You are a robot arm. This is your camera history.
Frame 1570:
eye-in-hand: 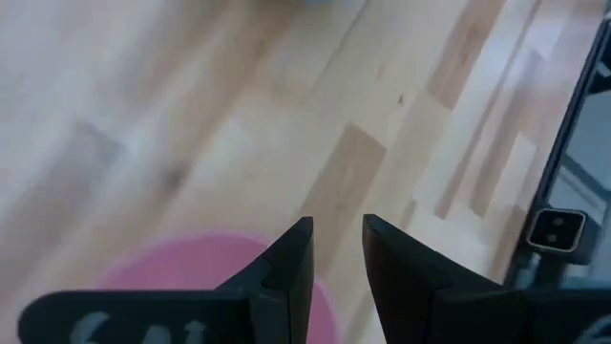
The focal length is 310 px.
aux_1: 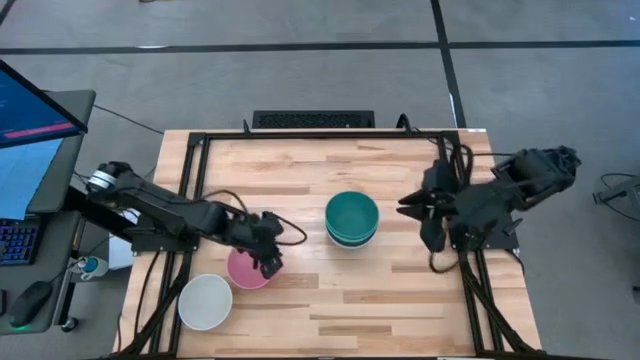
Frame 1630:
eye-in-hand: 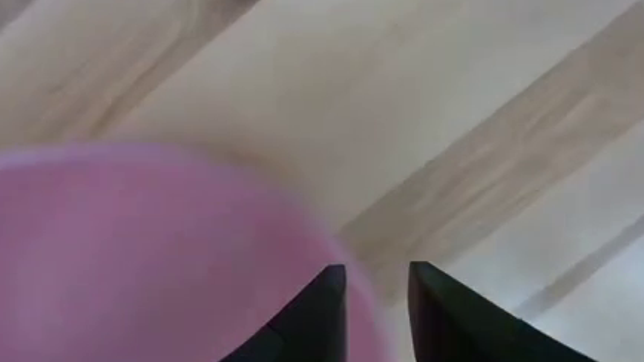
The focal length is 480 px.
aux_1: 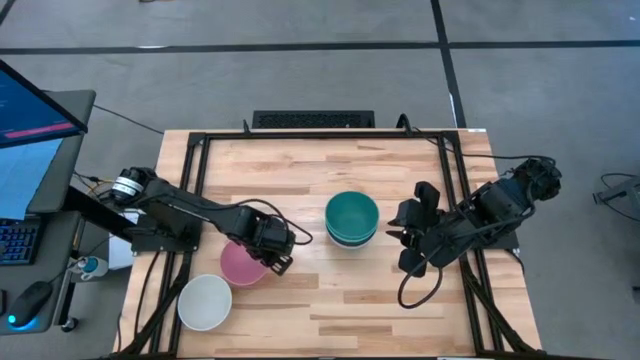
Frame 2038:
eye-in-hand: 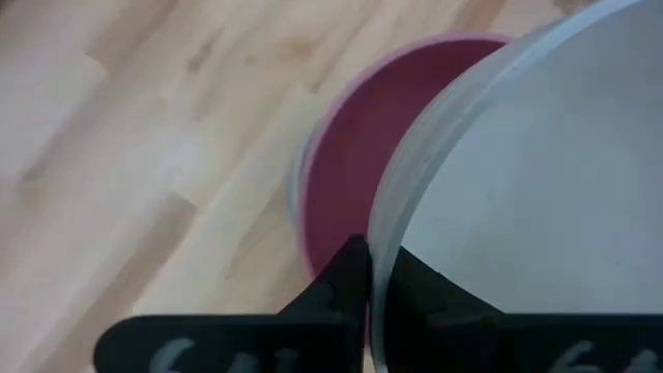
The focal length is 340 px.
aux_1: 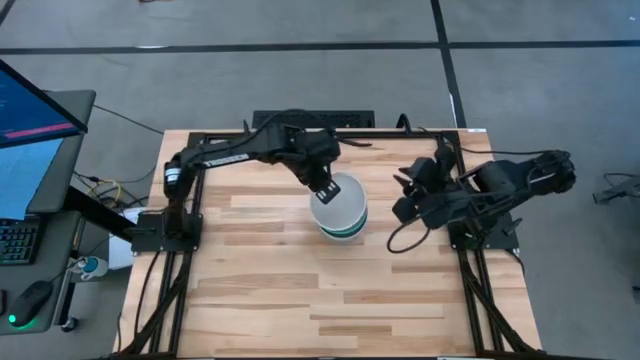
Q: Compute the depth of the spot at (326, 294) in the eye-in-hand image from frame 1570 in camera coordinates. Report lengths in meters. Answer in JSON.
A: {"result_m": 0.258}
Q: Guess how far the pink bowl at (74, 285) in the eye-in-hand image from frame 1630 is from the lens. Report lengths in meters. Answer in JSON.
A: {"result_m": 0.187}
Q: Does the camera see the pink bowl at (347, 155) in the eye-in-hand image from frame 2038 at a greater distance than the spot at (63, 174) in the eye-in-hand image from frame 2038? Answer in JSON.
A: {"result": false}
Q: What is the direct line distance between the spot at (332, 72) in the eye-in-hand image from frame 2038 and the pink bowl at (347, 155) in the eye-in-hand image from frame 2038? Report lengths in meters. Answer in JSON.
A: {"result_m": 0.147}
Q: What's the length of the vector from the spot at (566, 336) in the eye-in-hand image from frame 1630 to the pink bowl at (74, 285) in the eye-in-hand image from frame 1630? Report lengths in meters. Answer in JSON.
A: {"result_m": 0.229}
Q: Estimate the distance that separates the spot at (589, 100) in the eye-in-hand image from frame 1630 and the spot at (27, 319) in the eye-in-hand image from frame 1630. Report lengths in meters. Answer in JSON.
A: {"result_m": 0.244}
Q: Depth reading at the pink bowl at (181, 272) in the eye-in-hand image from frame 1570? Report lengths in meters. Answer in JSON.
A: {"result_m": 0.223}
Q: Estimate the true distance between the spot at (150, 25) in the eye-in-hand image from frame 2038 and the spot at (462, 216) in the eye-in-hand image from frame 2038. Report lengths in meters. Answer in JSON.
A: {"result_m": 0.310}
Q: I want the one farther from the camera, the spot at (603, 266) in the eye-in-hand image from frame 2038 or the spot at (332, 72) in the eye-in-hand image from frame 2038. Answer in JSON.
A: {"result": "spot at (332, 72) in the eye-in-hand image from frame 2038"}
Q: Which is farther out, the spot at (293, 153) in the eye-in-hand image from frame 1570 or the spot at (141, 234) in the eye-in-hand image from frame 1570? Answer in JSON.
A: {"result": "spot at (293, 153) in the eye-in-hand image from frame 1570"}
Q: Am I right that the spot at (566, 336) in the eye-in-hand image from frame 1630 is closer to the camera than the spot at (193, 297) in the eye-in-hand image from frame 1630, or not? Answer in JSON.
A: {"result": false}
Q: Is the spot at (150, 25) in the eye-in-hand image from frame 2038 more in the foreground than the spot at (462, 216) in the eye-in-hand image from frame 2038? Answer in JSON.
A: {"result": false}
